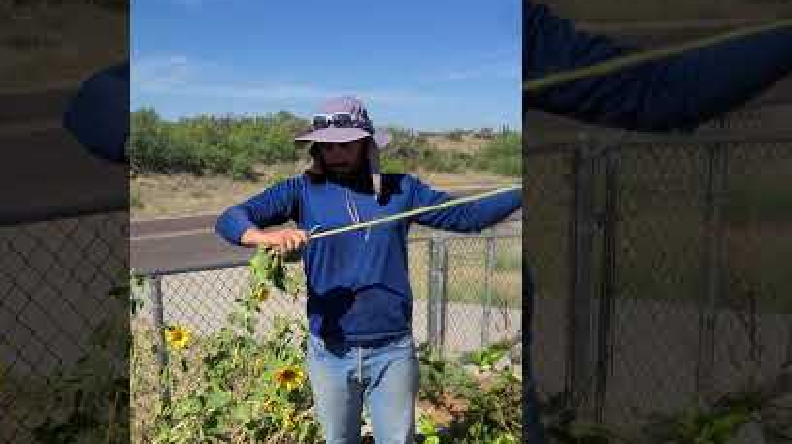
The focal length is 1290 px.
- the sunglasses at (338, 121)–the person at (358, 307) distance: 0.71 m
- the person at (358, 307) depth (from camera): 4.93 m
